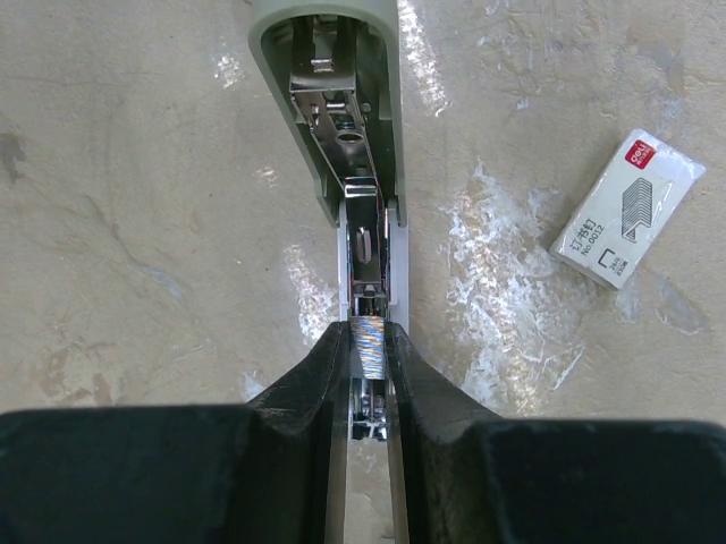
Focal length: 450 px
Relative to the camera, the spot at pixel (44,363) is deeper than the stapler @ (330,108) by 13 centimeters.
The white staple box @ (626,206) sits 17 centimeters from the camera.
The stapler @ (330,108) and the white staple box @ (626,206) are 13 centimeters apart.
